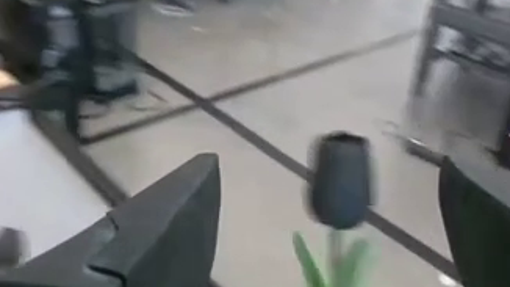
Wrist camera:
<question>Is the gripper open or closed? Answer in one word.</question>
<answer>Open</answer>
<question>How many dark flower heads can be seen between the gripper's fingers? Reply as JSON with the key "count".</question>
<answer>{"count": 1}</answer>
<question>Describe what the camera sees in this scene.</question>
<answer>A dark, tulip-like flower with green leaves stands between the two dark fingers of a gripper. Behind it is a pale floor crossed by dark lines, with blurry furniture or equipment in the upper corners. The whole picture is rather blurred.</answer>
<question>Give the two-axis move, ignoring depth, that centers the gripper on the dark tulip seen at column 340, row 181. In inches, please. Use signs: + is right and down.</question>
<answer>+0.6, +2.6</answer>
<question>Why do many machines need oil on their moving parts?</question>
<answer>Oil reduces friction, so the parts move smoothly and wear out more slowly.</answer>
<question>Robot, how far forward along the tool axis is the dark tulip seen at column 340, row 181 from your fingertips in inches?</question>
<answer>4.3</answer>
